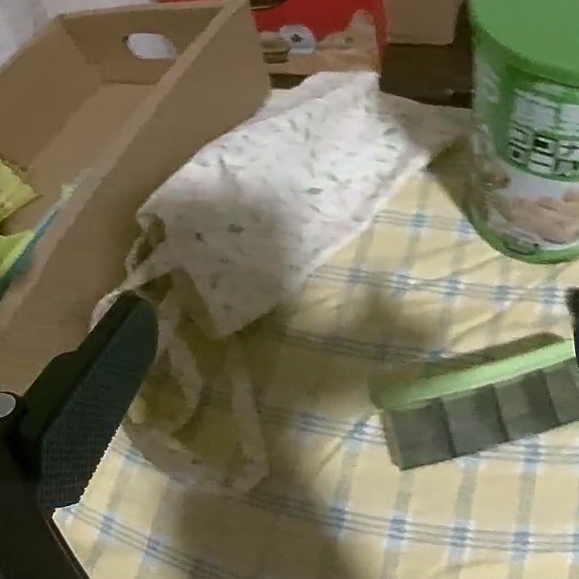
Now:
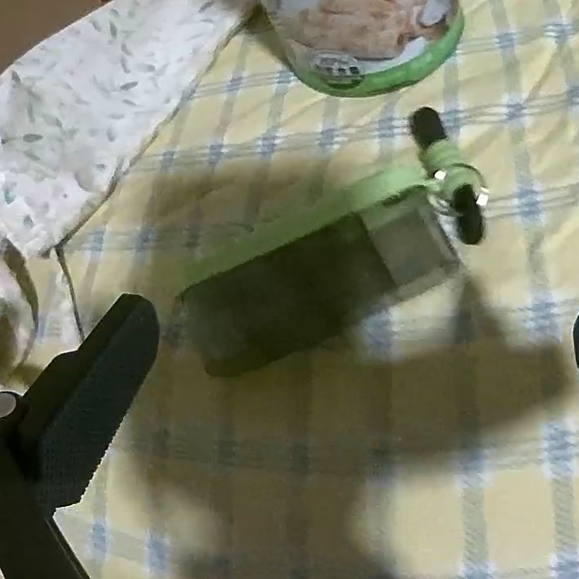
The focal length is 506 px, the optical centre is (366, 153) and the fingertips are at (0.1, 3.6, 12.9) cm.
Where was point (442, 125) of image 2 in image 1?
out of view
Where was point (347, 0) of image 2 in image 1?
[560, 203]
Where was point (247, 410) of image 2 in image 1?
[422, 497]
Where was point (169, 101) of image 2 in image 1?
[357, 219]
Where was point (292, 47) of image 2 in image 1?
[489, 213]
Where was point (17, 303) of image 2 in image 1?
[190, 373]
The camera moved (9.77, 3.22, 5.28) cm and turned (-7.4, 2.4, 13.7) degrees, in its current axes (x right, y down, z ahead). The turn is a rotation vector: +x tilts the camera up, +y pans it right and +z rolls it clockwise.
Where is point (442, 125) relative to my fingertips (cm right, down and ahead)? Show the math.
In image 1: out of view, so can't triangulate
Estimated depth ≈ 21.3 cm
Right of the camera = (x - centre x) × depth / focal length = (442 - 366) × 21.3 / 506 = 3.2 cm
Down from the camera = (y - centre y) × depth / focal length = (125 - 153) × 21.3 / 506 = -1.2 cm
Offset = (right, down, depth) - fingertips = (3.2, -1.2, 21.3) - (0.1, 3.6, 12.9) = (3.1, -4.8, 8.4) cm
Would the fingertips close on that exact spot? no
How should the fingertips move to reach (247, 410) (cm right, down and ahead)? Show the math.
In image 1: (422, 497)
Lens distortion: too large to triangulate
Estimated depth ≈ 16.8 cm
Right of the camera ≈ -4.4 cm
Down from the camera ≈ 9.6 cm
Offset = (right, down, depth) - fingertips = (-4.4, 9.6, 16.8) - (0.1, 3.6, 12.9) = (-4.5, 6.0, 3.9) cm
Would the fingertips close on that exact spot? no
